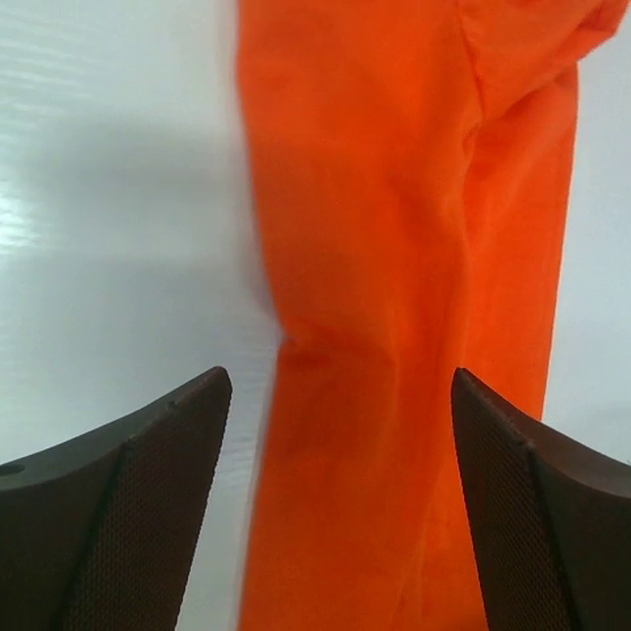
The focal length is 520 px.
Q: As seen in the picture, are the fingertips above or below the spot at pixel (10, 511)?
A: Above.
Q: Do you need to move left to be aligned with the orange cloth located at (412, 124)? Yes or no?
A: No.
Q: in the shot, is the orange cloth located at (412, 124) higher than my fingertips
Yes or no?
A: Yes.
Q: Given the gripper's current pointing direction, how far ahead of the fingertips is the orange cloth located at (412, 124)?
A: 0.125 metres.
